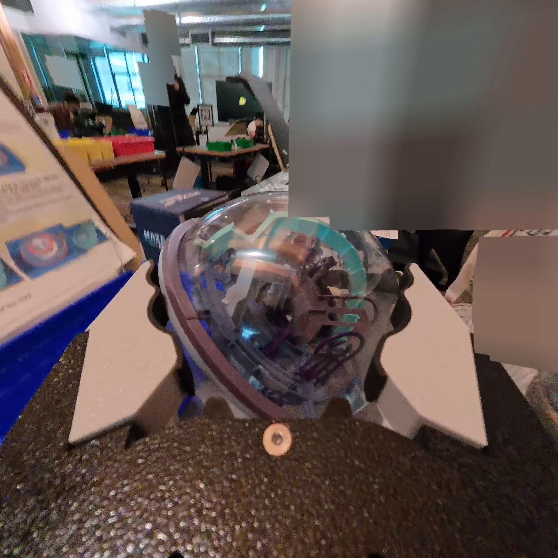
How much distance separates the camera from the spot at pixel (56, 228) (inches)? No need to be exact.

14 in, roughly.

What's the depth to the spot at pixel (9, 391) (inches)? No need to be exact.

It's 11 in away.

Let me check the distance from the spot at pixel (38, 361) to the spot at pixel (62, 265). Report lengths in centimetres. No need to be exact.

About 14 cm.

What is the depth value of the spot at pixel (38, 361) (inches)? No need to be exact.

I'd estimate 12 in.

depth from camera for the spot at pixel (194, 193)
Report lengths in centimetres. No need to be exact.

Maybe 61 cm.

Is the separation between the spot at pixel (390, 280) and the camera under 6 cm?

no

